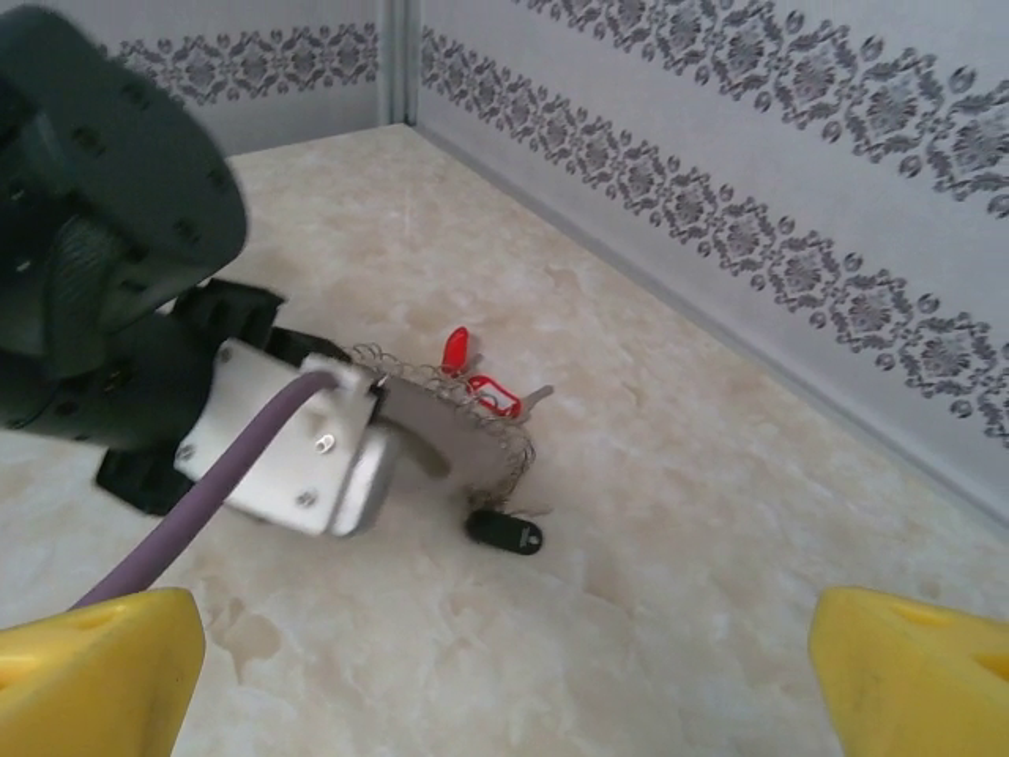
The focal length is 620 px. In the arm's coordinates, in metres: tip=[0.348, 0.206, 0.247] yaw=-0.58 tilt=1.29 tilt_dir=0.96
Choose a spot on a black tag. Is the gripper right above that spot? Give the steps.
Black tag: pixel (495, 529)
Where the gripper would land: below the image
Error right in the image ≈ 0.020 m
Error up in the image ≈ 0.171 m
Image right, in the arm's axes = (cos(yaw), sin(yaw)) = (cos(-0.58), sin(-0.58)) = (0.836, -0.548)
Image up, in the arm's axes = (-sin(yaw), cos(yaw)) = (0.548, 0.836)
Move = error right * image right + error up * image up = 0.020 * (0.836, -0.548) + 0.171 * (0.548, 0.836) = (0.110, 0.132) m
Goal = tip + move = (0.348, 0.206) + (0.110, 0.132) = (0.458, 0.338) m
Length of the move = sqrt(0.110^2 + 0.132^2) = 0.172 m
Lined up (within 0.02 m)? 0.172 >= 0.02, so no
